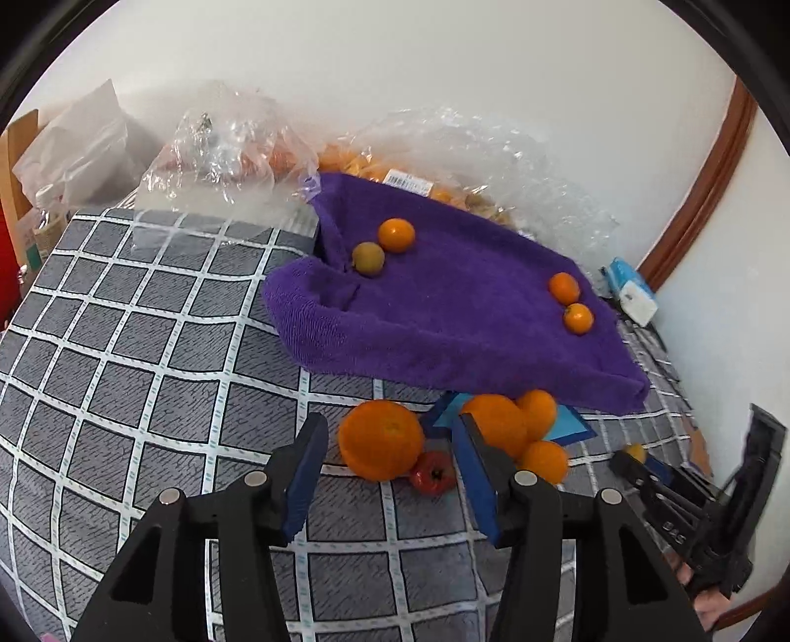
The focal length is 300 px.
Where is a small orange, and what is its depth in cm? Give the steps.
Pixel: (379, 437)
Edges: (341, 455), (420, 424)
Span in pixels = √((420 - 341)² + (455 - 424)²) = 85 px
True span ≈ 3.9 cm
Distance from the camera = focal length · true span / span in pixels = 300 · 3.9 / 85 = 13.8 cm
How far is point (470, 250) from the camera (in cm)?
31.8
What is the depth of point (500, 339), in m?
0.235
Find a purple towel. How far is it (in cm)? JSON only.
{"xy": [462, 313], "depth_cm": 23.8}
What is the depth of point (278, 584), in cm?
8.9
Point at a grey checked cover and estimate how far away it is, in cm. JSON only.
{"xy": [146, 373], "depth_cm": 12.4}
